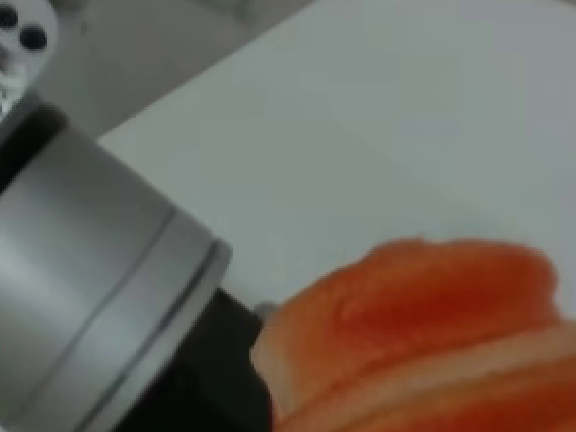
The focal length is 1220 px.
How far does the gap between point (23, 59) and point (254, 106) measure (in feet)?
1.43

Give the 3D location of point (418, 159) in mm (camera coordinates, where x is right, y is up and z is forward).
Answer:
(62, 27, 584)

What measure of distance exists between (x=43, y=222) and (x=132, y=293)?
2.2 centimetres

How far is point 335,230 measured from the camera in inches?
22.03

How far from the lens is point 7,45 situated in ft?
0.77

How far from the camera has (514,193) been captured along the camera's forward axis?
0.54 metres

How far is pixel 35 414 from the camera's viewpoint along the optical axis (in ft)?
0.81

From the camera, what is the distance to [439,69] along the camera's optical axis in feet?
2.10

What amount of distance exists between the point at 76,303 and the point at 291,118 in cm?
41.9

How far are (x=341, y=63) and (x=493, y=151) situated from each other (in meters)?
0.14

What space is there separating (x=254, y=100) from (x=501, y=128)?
156 millimetres

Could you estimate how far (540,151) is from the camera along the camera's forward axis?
55.7 cm

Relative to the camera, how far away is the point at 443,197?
553 mm

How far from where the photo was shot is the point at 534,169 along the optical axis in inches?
21.59

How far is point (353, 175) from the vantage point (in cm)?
59.1

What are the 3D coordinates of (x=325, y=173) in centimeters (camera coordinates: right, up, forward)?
(1.8, 2.1, 60.0)

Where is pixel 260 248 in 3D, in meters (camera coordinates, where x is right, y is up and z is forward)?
(-0.013, -0.015, 0.567)
